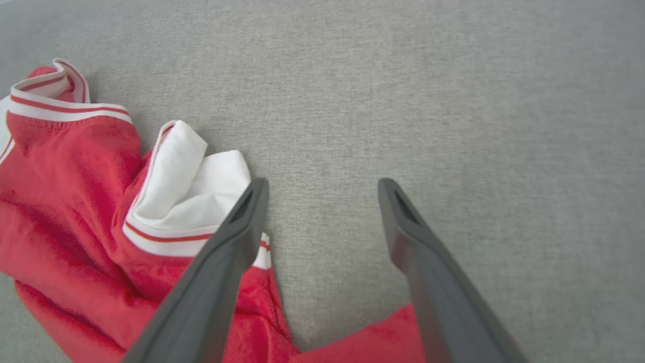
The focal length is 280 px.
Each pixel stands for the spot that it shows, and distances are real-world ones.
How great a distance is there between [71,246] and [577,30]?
369 mm

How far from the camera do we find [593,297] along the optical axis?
137 millimetres

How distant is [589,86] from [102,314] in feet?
1.066

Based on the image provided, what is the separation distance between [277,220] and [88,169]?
13.0 cm

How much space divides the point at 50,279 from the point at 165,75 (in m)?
0.167

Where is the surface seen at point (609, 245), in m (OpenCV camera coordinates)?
(0.151, 0.034, 0.141)

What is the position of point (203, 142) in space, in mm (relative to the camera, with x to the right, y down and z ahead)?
(-80, -26, 184)

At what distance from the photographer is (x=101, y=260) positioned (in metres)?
0.170

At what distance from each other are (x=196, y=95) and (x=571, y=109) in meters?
0.256

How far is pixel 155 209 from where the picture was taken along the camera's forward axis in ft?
0.507

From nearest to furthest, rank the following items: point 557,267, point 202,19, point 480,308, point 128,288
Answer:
point 480,308
point 557,267
point 128,288
point 202,19

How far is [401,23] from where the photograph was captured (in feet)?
0.656

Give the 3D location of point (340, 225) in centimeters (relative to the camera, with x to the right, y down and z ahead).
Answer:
(1.0, 2.6, 16.7)

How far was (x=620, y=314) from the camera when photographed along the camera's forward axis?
0.132 m

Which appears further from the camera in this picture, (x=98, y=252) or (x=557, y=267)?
(x=98, y=252)

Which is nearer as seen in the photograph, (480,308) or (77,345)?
(480,308)

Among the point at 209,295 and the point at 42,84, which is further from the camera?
the point at 42,84

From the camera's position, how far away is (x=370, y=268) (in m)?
0.159

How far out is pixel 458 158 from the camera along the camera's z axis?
0.165 m

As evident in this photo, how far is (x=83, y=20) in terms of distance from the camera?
28.9 cm

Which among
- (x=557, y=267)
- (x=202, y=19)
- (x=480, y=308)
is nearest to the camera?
(x=480, y=308)

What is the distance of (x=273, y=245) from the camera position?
17.1cm

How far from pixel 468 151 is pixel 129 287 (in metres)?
0.223
